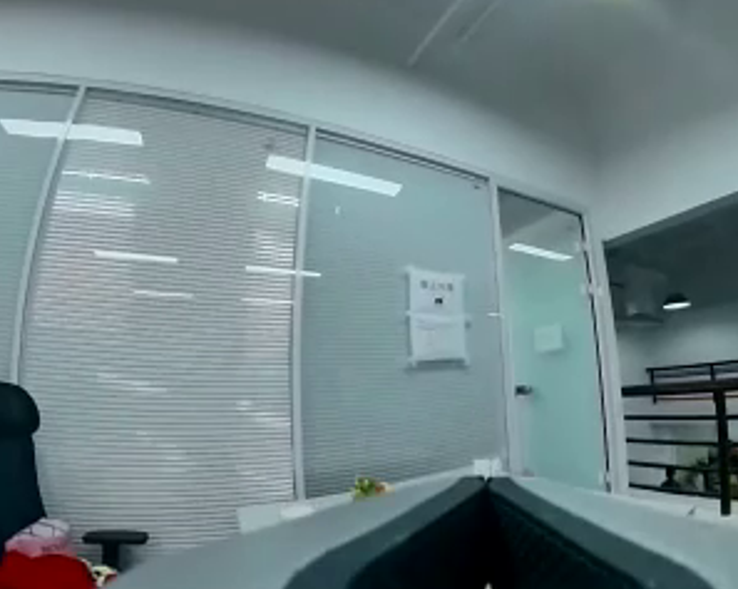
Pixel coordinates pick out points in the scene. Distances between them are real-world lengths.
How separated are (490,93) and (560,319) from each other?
5.361 ft

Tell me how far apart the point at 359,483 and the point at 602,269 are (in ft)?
7.599

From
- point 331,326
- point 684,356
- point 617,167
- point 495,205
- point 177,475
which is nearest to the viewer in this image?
point 177,475

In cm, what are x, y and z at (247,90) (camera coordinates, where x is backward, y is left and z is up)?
(-172.2, 61.9, 95.6)

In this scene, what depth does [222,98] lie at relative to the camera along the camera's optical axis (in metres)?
1.657

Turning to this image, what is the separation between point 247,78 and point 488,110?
1.469m

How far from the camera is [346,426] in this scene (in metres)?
1.588

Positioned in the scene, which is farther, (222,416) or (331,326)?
(331,326)

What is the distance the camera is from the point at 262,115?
1.707 metres

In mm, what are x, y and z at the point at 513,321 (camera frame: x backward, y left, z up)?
(-2100, -843, -166)

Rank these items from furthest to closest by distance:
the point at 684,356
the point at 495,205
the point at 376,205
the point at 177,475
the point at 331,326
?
the point at 684,356 → the point at 495,205 → the point at 376,205 → the point at 331,326 → the point at 177,475

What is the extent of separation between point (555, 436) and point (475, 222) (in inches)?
57.96

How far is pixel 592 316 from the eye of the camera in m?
2.336

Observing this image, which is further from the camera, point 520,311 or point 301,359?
point 520,311

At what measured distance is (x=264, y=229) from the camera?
1636 millimetres

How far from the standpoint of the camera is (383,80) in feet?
6.539

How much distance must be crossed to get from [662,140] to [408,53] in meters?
1.827

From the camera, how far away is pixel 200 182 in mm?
1580

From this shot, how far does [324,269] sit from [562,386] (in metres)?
1.685

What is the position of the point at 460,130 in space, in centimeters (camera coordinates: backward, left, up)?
(-212.3, -51.9, 100.4)

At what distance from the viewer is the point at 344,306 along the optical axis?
1692 millimetres

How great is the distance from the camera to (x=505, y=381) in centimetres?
187.7
